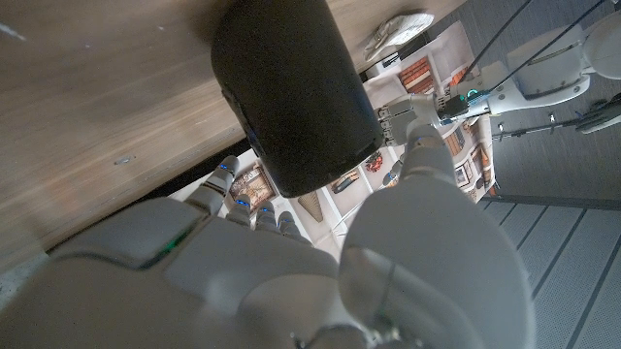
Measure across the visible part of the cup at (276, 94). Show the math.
Physical size ≈ 8.3 cm
Endpoints: (235, 113), (351, 62)
Apparent size = √((351 − 235)² + (113 − 62)²) = 127 px
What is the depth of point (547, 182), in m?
1.750
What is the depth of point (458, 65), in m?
1.110
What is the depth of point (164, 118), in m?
0.224
